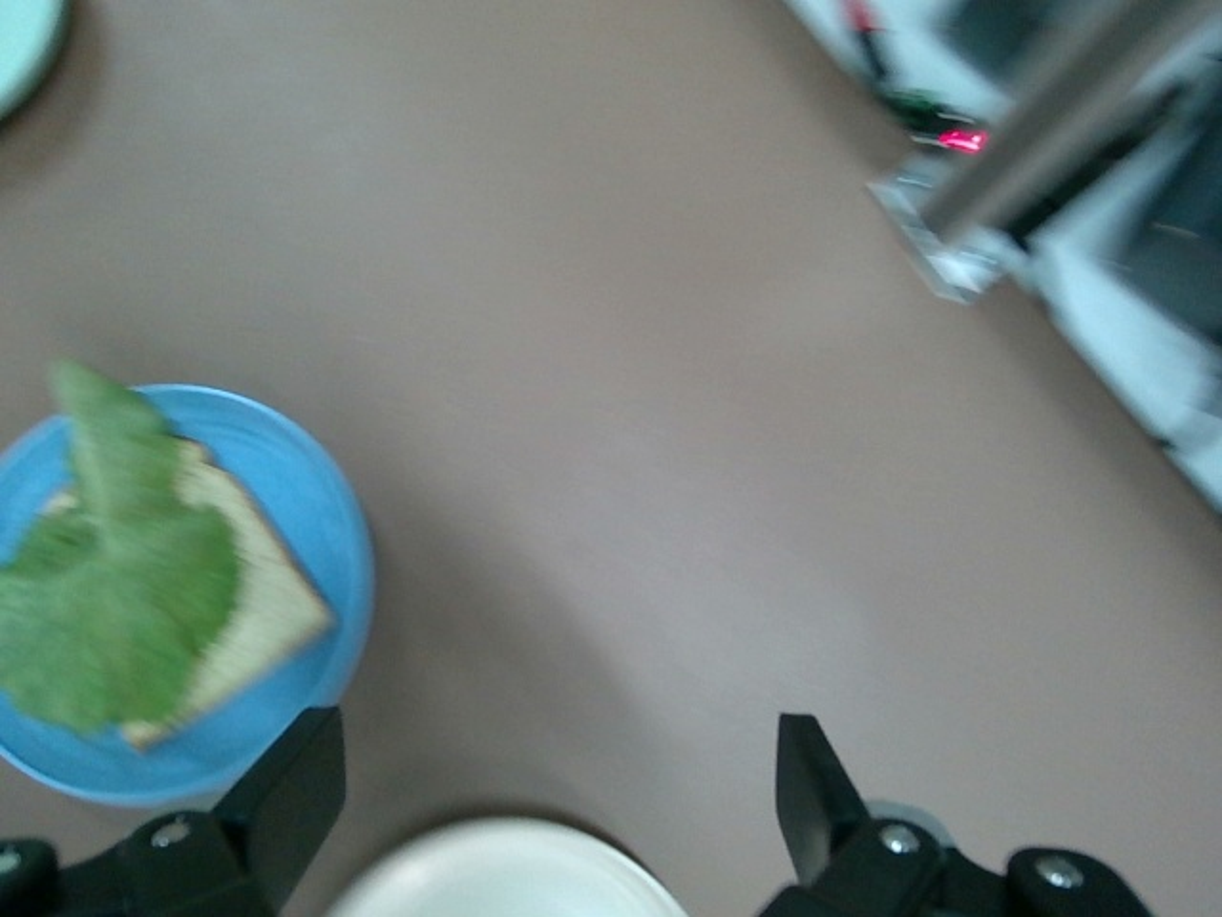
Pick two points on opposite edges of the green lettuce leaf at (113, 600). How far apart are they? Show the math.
True size ~ 15.3 cm
Edge pixels: (79, 732), (162, 414)
Size in the image = sqrt((162 - 79)**2 + (732 - 414)**2) = 329 px
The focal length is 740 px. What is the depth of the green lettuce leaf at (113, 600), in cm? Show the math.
Distance = focal length * true size / size in the image = 740 * 15.3 / 329 = 34.4 cm
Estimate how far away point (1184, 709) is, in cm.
40.1
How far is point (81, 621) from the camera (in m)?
0.336
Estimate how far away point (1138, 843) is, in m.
0.388
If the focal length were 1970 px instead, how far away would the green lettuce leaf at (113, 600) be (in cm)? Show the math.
Distance = focal length * true size / size in the image = 1970 * 15.3 / 329 = 91.6 cm
